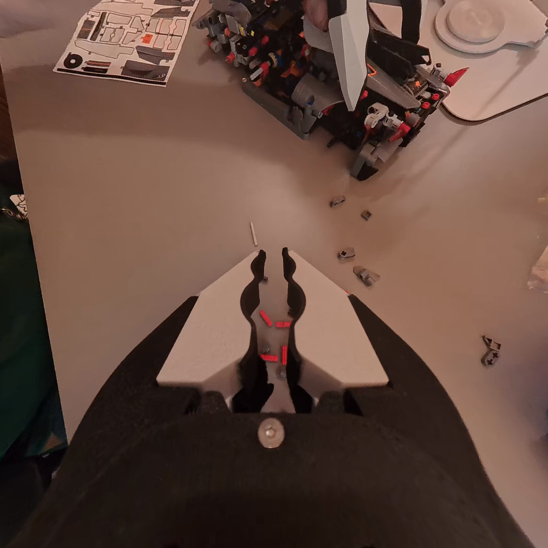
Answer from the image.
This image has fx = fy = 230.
Looking at the sticker sheet at pixel (124, 44) and point (423, 238), the one further back is the sticker sheet at pixel (124, 44).
From the look of it, the car at pixel (296, 98) is 8.5 inches from the camera.
Taking depth into account, the sticker sheet at pixel (124, 44) and the car at pixel (296, 98) are 10.2 inches apart.
The white rod at pixel (253, 234) has a depth from the camera of 8.9 inches.
Ranking point (221, 348) and point (536, 11) by depth, the farther comes out as point (536, 11).
The estimated depth of point (302, 324) from the camera is 3.2 inches.
